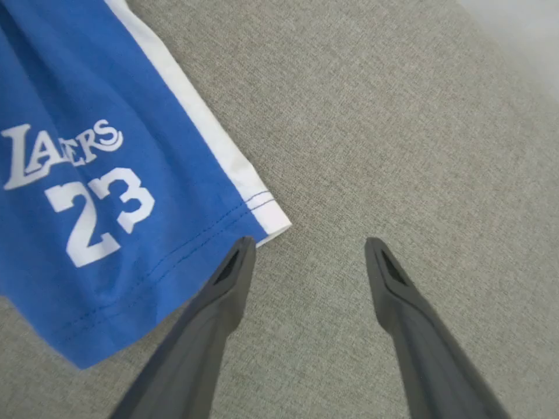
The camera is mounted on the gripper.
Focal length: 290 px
What is the distance between the camera and the garment located at x=56, y=116 in millimetres?
137
What is the true 3D distance from point x=178, y=296 to point x=273, y=30 in millimetres?
160
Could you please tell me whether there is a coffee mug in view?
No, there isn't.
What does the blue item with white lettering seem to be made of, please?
Fabric
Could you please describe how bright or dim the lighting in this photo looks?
The scene is lit well enough to see clearly, with soft, fairly even light.
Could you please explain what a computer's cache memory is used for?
Cache memory keeps frequently used data close to the processor so it can be accessed more quickly.
Using depth, how far is the garment located at x=56, y=116 from point x=117, y=143 in millimetres?
28
